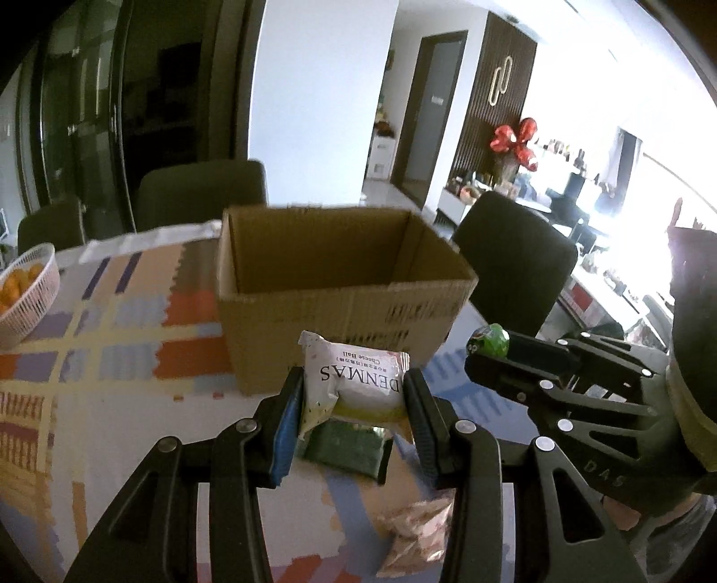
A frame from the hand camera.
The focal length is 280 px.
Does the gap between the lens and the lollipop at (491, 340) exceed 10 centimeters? Yes.
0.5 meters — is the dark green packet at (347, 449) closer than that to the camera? Yes.
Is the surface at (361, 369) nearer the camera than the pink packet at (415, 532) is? Yes.
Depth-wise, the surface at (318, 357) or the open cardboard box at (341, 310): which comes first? The surface at (318, 357).
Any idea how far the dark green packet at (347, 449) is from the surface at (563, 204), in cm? Roughly 395.7 centimeters in a straight line.
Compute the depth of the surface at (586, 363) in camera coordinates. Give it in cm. It's 11.6 centimeters away.
